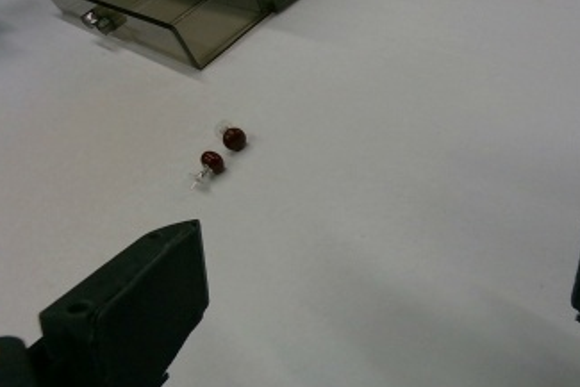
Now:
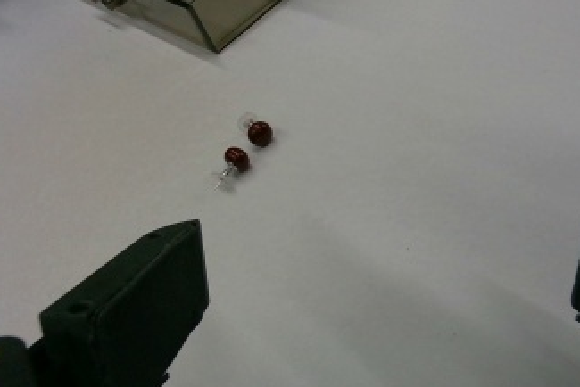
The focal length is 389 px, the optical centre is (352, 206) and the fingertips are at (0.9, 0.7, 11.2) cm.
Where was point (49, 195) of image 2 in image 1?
[42, 200]
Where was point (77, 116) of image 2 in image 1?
[71, 130]
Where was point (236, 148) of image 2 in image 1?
[211, 152]
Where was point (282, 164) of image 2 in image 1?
[256, 167]
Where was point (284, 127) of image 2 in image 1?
[258, 133]
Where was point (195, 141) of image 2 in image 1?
[177, 148]
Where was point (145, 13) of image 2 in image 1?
[136, 36]
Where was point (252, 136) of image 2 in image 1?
[227, 141]
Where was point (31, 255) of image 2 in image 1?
[24, 256]
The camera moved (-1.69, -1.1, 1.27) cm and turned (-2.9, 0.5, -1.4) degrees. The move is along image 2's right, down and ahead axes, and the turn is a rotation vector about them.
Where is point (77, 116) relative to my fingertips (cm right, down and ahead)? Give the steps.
Same point in image 1: (71, 130)
Lens distortion: small
With the camera's turn undone = (71, 130) rotated by (2.9, -0.5, 1.4) degrees = (65, 102)
Shift in y = 102 - 116 = -14 px
Pixels from centre = 102 - 206 = -104 px
Depth = (focal length * move down - pixels from centre * move ahead) / shift = (389 * (-1.1) - (-104) * 1.27) / (-14) = (-427.9 - (-132.08)) / (-14) = -295.82 / (-14) = 21.1 cm
Right of the camera: about -15.1 cm
Down from the camera: about -4.9 cm
From the fingertips = (right, down, depth) - fingertips = (-15.1, -4.9, 21.1) - (0.9, 0.7, 11.2) = (-16.0, -5.6, 9.9) cm
Between the fingers? no
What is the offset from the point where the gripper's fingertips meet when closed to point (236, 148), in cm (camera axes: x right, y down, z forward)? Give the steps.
Same point in image 1: (211, 152)
Lens distortion: small
With the camera's turn undone = (211, 152) rotated by (2.9, -0.5, 1.4) degrees = (208, 128)
Shift in x = 208 - 236 = -28 px
Pixels from centre = 208 - 352 = -144 px
Depth = (focal length * move right - pixels from centre * move ahead) / shift = (389 * (-1.69) - (-144) * 1.27) / (-28) = (-657.41 - (-182.88)) / (-28) = -474.53 / (-28) = 16.9 cm
Right of the camera = (x - centre x) * depth / focal length = (236 - 352) * 16.9 / 389 = -5.0 cm
Down from the camera = (y - centre y) * depth / focal length = (148 - 206) * 16.9 / 389 = -2.5 cm
From the fingertips = (right, down, depth) - fingertips = (-5.0, -2.5, 16.9) - (0.9, 0.7, 11.2) = (-5.9, -3.2, 5.7) cm
Between the fingers? no
